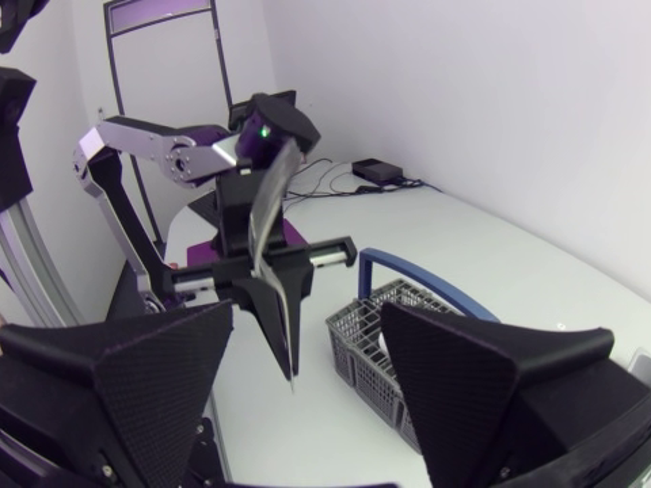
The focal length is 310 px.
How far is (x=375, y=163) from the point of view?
4.419ft

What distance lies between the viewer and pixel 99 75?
1892 millimetres

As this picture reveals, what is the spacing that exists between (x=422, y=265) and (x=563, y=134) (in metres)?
0.50

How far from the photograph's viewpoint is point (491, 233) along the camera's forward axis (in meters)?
0.79

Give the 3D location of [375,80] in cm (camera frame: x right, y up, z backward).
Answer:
(22.7, 72.1, -122.0)

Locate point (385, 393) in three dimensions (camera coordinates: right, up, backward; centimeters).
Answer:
(7.7, -18.9, -35.1)

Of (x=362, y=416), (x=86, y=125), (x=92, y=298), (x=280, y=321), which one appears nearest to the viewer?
(x=280, y=321)

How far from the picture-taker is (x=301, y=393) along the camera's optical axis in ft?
1.47

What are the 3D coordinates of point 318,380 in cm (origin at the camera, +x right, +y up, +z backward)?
(-1.0, -22.3, -47.0)

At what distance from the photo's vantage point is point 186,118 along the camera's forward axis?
2.41 metres

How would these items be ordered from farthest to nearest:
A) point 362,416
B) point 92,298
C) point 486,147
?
point 92,298 > point 486,147 > point 362,416

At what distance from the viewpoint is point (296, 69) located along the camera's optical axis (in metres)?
1.99

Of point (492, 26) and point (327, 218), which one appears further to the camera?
point (327, 218)

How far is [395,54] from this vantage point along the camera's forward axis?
3.361 ft

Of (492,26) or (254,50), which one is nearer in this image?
(492,26)

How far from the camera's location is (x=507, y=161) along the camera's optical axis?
30.11 inches

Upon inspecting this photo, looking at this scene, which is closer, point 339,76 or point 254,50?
point 339,76

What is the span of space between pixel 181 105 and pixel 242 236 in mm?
2738

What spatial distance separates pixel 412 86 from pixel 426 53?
0.513 ft

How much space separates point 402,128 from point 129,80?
243.5 cm

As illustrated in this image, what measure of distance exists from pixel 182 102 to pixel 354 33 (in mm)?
1846

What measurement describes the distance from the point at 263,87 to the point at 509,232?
8.338 ft

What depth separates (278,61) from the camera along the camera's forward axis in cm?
229.6
